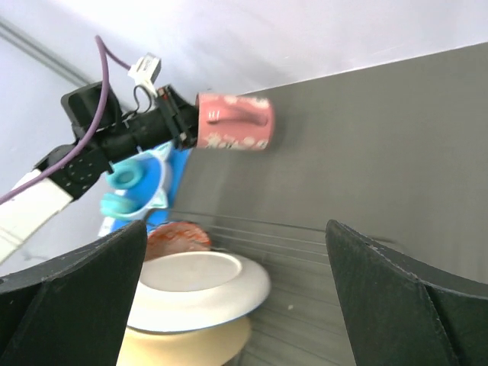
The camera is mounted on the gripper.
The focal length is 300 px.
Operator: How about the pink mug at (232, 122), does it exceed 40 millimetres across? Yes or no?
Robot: Yes
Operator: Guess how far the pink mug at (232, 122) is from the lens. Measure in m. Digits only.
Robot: 0.441
